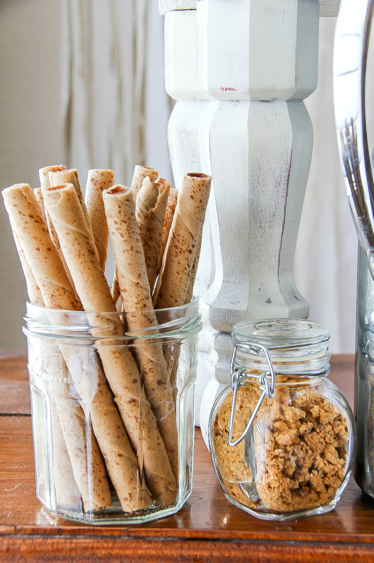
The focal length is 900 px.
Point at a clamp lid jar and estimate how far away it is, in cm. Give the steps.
Position in the image: (281, 423)
Endpoints: (278, 320), (285, 518)
Apparent span = √((285 - 278)² + (518 - 320)²) = 198 px
Actual span ≈ 8.3 cm
Depth = focal length · actual span / apparent span = 900 · 8.3 / 198 = 37.7 cm
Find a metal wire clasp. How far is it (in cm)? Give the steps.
Position in the image: (240, 382)
Endpoints: (235, 444), (258, 345)
Apparent span = √((258 - 235)² + (444 - 345)²) = 102 px
Actual span ≈ 4.4 cm
Depth = focal length · actual span / apparent span = 900 · 4.4 / 102 = 38.8 cm
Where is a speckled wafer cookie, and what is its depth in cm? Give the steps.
Position in the image: (108, 353)
Endpoints: (59, 188), (163, 497)
Apparent span = √((163 - 59)² + (497 - 188)²) = 326 px
Actual span ≈ 13.6 cm
Depth = focal length · actual span / apparent span = 900 · 13.6 / 326 = 37.5 cm
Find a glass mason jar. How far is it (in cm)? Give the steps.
Position in the image: (112, 411)
Endpoints: (111, 313), (116, 523)
Apparent span = √((116 - 111)² + (523 - 313)²) = 210 px
Actual span ≈ 8.9 cm
Depth = focal length · actual span / apparent span = 900 · 8.9 / 210 = 38.1 cm
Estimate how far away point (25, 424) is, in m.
0.502
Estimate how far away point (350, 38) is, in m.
0.350
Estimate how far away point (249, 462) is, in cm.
38.0
